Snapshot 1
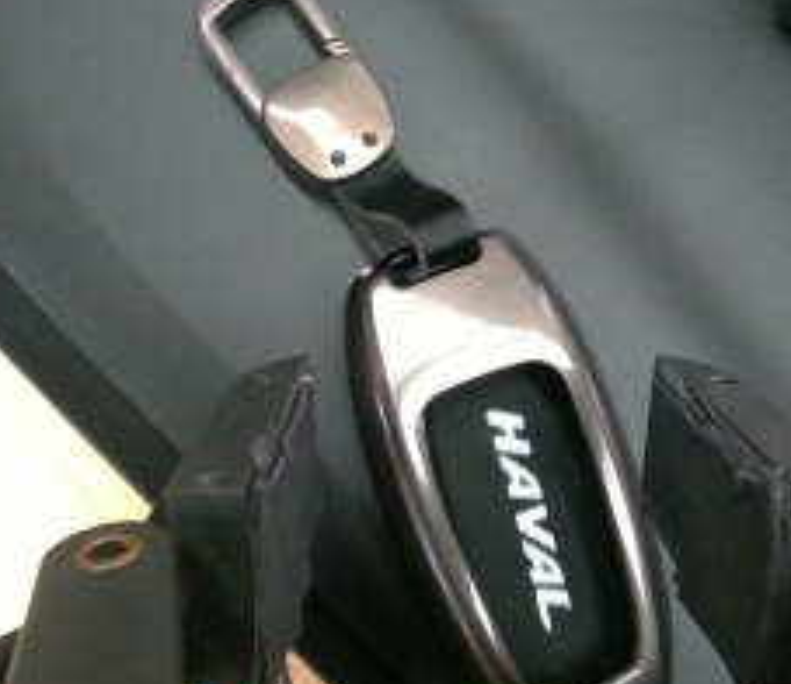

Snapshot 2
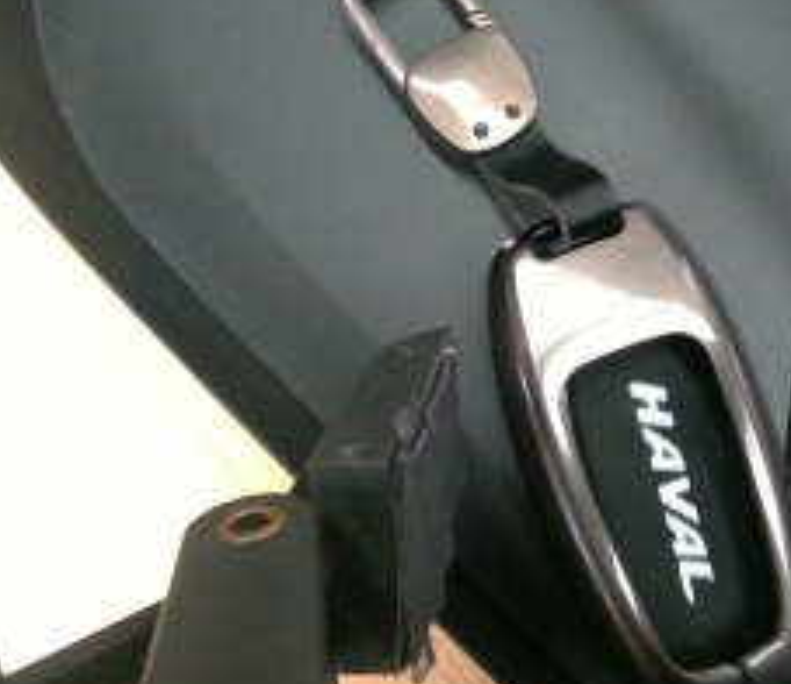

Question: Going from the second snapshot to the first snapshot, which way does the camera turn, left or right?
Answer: Right.

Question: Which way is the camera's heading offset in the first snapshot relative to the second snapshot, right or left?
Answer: Right.

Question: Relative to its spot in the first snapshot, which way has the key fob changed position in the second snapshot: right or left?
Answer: Right.

